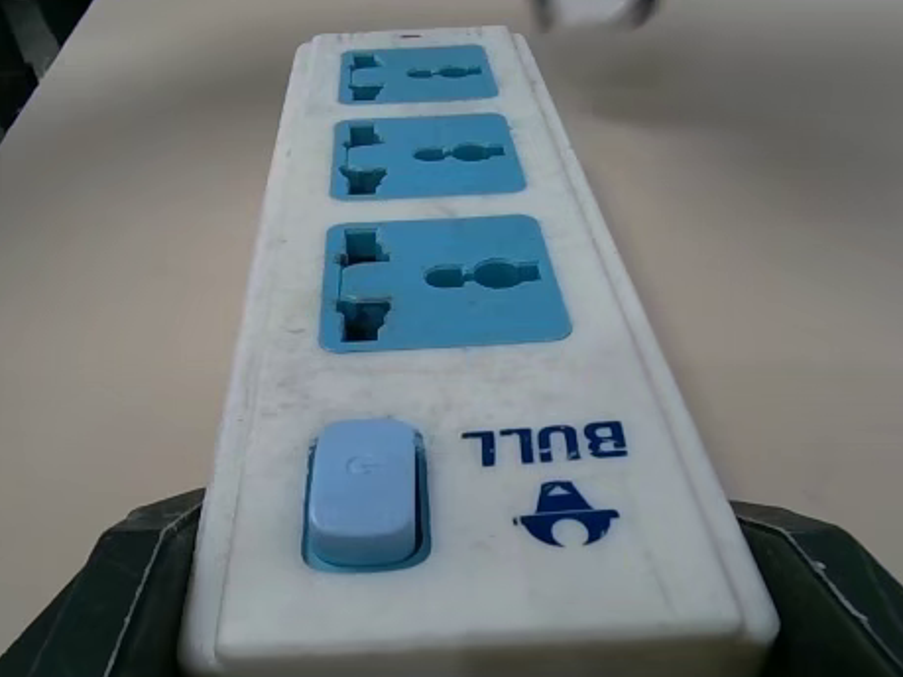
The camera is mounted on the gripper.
Query: If you rescaled a life-size picture of the power strip seen at (475,565) to the real size of the pale blue switch seen at (361,491), would it get smaller?
Result: yes
Query: Set down on a tray, which would leave more free space on it, the power strip seen at (475,565) or the pale blue switch seen at (361,491)?
Result: the pale blue switch
